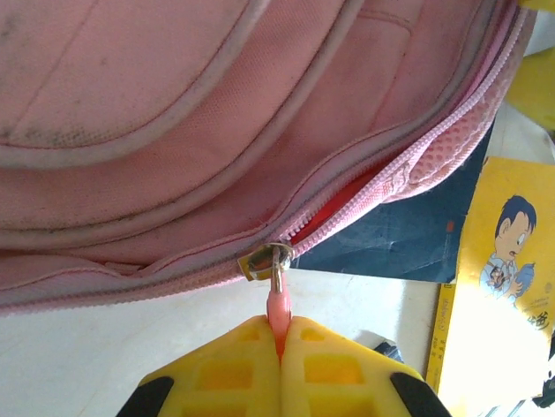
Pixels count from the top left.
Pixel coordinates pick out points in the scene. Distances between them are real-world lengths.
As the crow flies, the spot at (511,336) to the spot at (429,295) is 4.5 inches.
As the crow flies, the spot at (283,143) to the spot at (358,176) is 1.5 inches.
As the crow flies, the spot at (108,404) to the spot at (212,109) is 5.7 inches.
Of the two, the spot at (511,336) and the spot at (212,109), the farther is the spot at (511,336).
